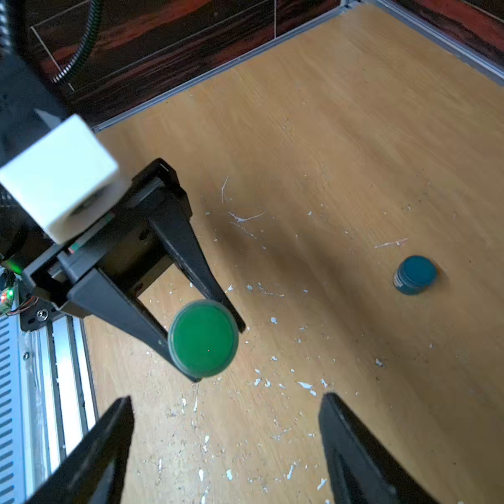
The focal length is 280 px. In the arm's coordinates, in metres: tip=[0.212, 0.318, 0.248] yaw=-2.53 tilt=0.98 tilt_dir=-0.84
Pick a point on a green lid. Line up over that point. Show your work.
Green lid: at (203, 333)
Spot straight below the gripper: (256, 416)
Gap right in the image: about -0.011 m
Gap up in the image: about 0.030 m
Image right, in the arm's axes = (cos(yaw), sin(yaw)) = (cos(-2.53), sin(-2.53)) = (-0.819, -0.574)
Image up, in the arm's axes = (-sin(yaw), cos(yaw)) = (0.574, -0.819)
Move = gap right * image right + gap up * image up = -0.011 * (-0.819, -0.574) + 0.030 * (0.574, -0.819) = (0.026, -0.018) m
Goal = tip + move = (0.212, 0.318) + (0.026, -0.018) = (0.238, 0.300) m
Distance to move = sqrt(0.026^2 + (-0.018)^2) = 0.032 m
Lined up before the move (within 0.02 m)? 0.032 >= 0.02, so no
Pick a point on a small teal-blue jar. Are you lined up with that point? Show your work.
Small teal-blue jar: at (416, 274)
Spot straight below the gripper: (256, 416)
Gap right in the image: about 0.179 m
Gap up in the image: about 0.126 m
Image right, in the arm's axes = (cos(yaw), sin(yaw)) = (cos(-2.53), sin(-2.53)) = (-0.819, -0.574)
Image up, in the arm's axes = (-sin(yaw), cos(yaw)) = (0.574, -0.819)
Move = gap right * image right + gap up * image up = 0.179 * (-0.819, -0.574) + 0.126 * (0.574, -0.819) = (-0.074, -0.206) m
Goal = tip + move = (0.212, 0.318) + (-0.074, -0.206) = (0.138, 0.112) m
Distance to move = sqrt((-0.074)^2 + (-0.206)^2) = 0.219 m
Lined up (within 0.02 m)? 0.219 >= 0.02, so no
